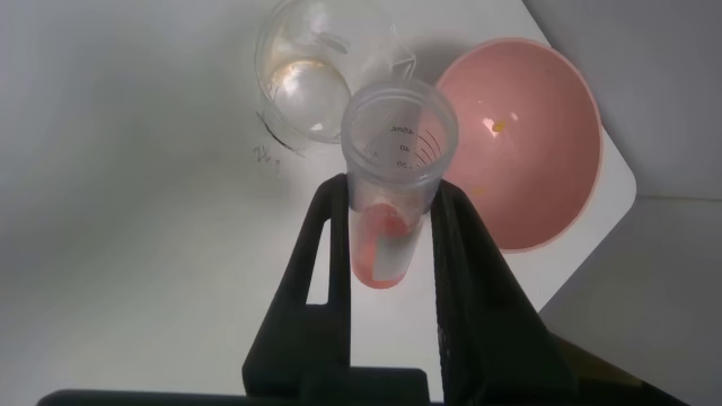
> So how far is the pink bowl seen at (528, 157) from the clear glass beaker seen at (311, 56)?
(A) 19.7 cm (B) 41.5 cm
(A) 19.7 cm
